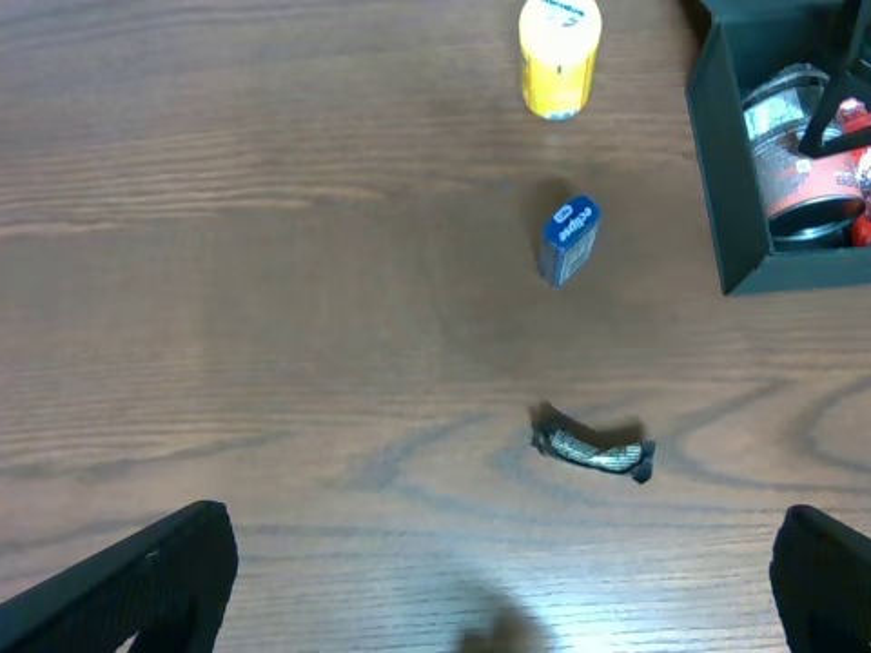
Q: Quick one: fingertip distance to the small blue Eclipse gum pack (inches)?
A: 11.8
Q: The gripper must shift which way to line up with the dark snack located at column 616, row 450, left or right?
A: right
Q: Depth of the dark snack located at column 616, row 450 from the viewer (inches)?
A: 15.2
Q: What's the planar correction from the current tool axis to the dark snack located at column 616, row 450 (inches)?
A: 3.1 to the right, then 6.7 down
